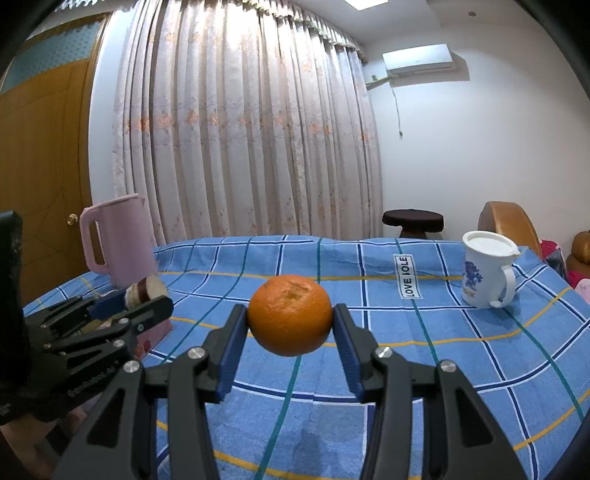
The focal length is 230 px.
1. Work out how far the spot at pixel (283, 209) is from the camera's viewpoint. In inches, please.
59.6 inches
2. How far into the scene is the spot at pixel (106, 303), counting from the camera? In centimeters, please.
14.2 centimeters
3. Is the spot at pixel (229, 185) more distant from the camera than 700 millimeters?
yep
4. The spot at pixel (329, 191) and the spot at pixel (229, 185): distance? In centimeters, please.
87.8 centimeters
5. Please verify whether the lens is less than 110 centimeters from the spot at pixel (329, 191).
nope
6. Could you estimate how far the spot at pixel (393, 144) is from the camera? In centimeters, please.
213.7 centimeters
